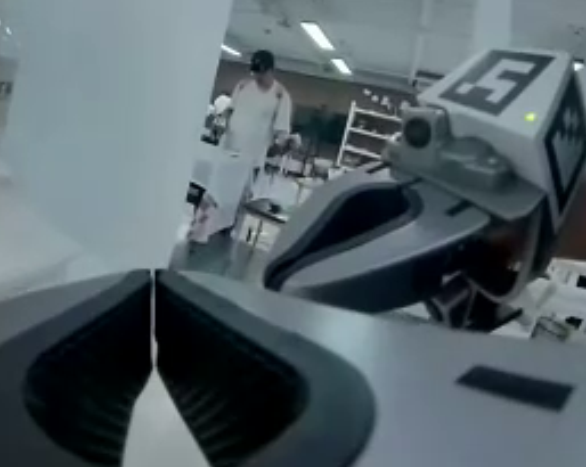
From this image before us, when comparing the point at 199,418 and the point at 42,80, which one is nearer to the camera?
the point at 199,418

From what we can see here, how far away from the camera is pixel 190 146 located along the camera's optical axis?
75.2 cm

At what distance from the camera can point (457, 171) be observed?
19.0cm

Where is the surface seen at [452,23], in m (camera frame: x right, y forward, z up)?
(1.811, 3.262, 1.958)

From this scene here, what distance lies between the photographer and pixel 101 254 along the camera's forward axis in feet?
1.893

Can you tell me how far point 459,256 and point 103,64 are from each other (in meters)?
0.479

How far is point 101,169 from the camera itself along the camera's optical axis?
49.2cm

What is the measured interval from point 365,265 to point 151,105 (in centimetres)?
53.6

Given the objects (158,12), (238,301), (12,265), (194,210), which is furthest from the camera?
(194,210)

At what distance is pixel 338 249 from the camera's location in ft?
0.558

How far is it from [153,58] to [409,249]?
1.742 feet

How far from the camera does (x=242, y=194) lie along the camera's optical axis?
2.481 metres

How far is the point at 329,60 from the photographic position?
13.873ft

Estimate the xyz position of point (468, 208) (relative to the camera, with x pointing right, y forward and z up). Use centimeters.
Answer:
(8.4, 17.5, 0.8)

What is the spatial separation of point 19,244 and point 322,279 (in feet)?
0.870

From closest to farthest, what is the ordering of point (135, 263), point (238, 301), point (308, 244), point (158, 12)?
point (238, 301)
point (308, 244)
point (158, 12)
point (135, 263)

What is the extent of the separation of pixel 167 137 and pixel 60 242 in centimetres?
41.4

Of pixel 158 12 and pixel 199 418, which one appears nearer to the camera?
pixel 199 418

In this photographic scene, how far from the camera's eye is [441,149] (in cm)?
19.6

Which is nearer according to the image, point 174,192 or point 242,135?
point 174,192

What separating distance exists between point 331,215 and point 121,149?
1.518 feet

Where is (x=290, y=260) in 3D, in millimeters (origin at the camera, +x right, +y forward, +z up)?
(-1, 169, -12)

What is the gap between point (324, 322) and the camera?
0.280 ft
